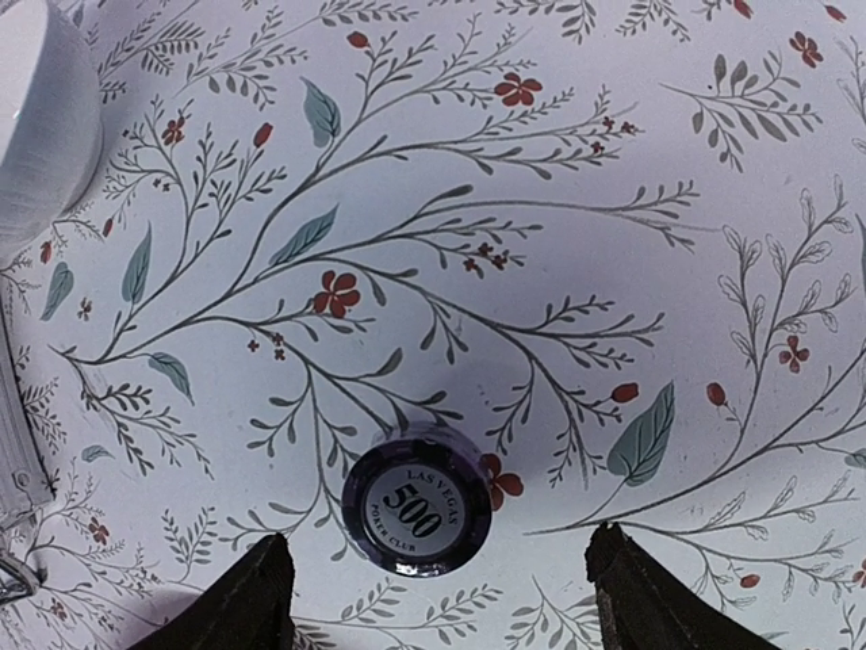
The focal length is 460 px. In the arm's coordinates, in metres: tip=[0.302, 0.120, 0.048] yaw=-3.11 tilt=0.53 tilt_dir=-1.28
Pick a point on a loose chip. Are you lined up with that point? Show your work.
Loose chip: pixel (416, 503)
Spot straight below the gripper: (451, 530)
Offset right in the image ~ -0.010 m
Offset up in the image ~ 0.007 m
Image right, in the arm's axes = (cos(yaw), sin(yaw)) = (cos(-3.11), sin(-3.11)) = (-1.000, -0.032)
Image up, in the arm's axes = (-sin(yaw), cos(yaw)) = (0.032, -1.000)
Move = offset right * image right + offset up * image up = -0.010 * (-1.000, -0.032) + 0.007 * (0.032, -1.000) = (0.010, -0.007) m
New position = tip + move = (0.302, 0.120) + (0.010, -0.007) = (0.312, 0.113) m
Length of the move = sqrt(0.010**2 + (-0.007)**2) = 0.012 m
Lined up (within 0.02 m)? 0.012 < 0.02, so yes
